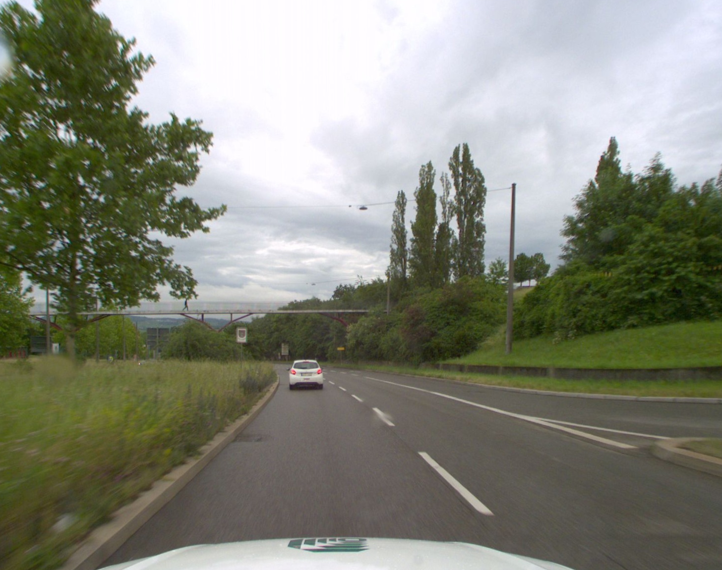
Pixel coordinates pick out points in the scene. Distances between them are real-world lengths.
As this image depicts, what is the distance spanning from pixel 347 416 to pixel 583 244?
78.1 feet

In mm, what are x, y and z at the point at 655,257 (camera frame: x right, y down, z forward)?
(14061, -1128, 25004)

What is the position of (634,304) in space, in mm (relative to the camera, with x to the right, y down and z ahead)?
(13329, 1089, 25104)

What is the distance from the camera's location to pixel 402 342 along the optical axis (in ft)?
145

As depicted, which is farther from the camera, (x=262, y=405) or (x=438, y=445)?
(x=262, y=405)

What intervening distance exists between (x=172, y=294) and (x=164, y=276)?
0.73 m

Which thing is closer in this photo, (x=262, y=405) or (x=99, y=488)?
(x=99, y=488)

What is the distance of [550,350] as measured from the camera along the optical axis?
26488 mm

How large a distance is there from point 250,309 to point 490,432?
59495 mm

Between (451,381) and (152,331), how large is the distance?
33.8 metres

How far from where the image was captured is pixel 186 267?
12.9 meters

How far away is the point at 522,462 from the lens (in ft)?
22.2

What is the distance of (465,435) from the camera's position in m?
9.09

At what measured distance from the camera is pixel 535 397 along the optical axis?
17.4 metres

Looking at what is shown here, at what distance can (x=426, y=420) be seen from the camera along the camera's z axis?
11495 millimetres

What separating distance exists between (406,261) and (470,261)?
9.13 metres

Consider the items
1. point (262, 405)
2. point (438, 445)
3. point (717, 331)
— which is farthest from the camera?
point (717, 331)

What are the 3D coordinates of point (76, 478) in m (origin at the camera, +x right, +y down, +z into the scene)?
(-2.63, 1.75, 4.02)

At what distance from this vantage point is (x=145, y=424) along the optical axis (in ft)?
20.3

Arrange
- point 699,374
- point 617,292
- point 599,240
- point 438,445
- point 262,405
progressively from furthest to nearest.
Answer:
point 599,240 > point 617,292 > point 699,374 > point 262,405 > point 438,445

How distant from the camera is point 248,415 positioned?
1152cm

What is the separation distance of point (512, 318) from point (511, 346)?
3.86 m

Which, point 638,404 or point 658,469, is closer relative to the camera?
point 658,469
